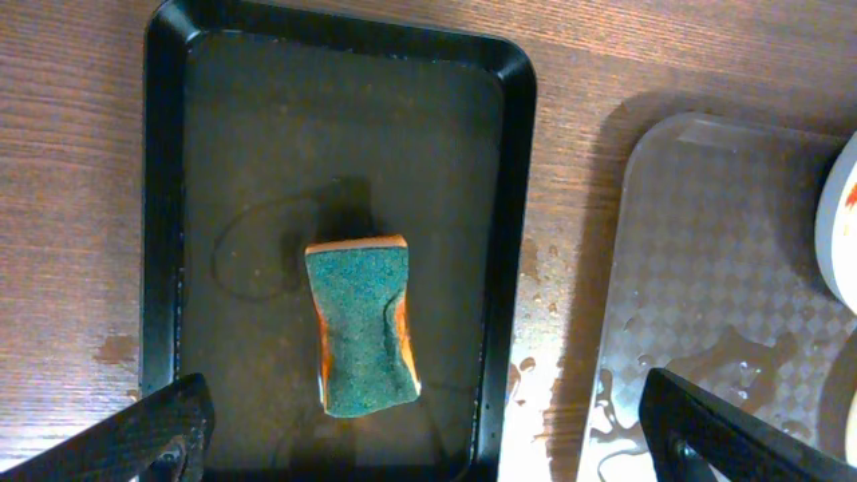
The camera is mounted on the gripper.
[request] will need to grip the sponge, how wide is it
Use a full sentence.
[reply] The real-world width of the sponge is close to 4.5 centimetres.
[request] In the real world, how long is the sponge? Use a full sentence.
[reply] Physically, the sponge is about 9.3 centimetres in length.
[request] What's the camera's distance to the sponge? Use a full sentence.
[reply] Along the camera's viewing axis, the sponge is 22.3 centimetres out.
